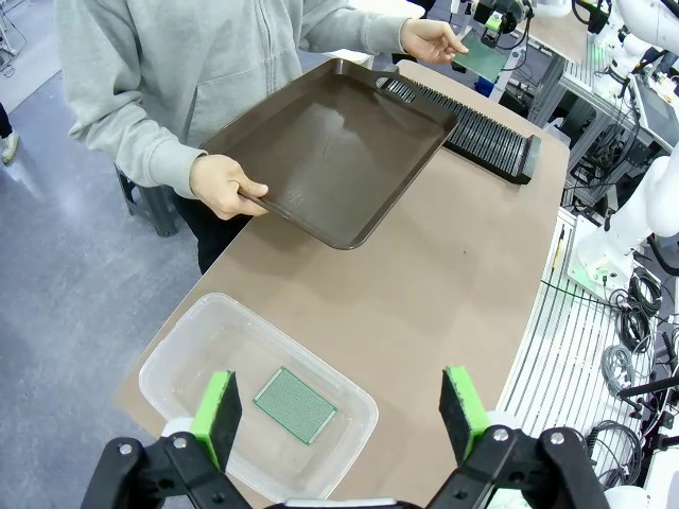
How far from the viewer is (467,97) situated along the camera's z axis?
1.009 metres

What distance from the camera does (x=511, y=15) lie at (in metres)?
0.592

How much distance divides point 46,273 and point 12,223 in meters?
0.481

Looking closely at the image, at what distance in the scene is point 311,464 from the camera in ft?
1.832

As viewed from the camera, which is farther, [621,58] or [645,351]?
[621,58]

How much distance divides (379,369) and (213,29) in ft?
2.097

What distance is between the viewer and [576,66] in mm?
1587

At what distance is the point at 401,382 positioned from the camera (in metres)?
0.641

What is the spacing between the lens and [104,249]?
158.7 centimetres

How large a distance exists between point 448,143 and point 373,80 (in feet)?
0.914

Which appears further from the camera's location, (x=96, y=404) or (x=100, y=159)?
(x=100, y=159)

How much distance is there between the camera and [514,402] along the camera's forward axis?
77.3cm

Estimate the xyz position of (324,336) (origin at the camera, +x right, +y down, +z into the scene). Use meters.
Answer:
(-0.028, 0.136, 0.662)

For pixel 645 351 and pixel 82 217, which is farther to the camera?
pixel 82 217

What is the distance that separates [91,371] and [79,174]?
43.99 inches

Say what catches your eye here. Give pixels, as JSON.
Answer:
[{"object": "clear tub", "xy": [181, 337]}]

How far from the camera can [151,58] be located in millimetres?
510

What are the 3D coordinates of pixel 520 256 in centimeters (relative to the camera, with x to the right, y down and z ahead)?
(40.2, -0.7, 79.2)
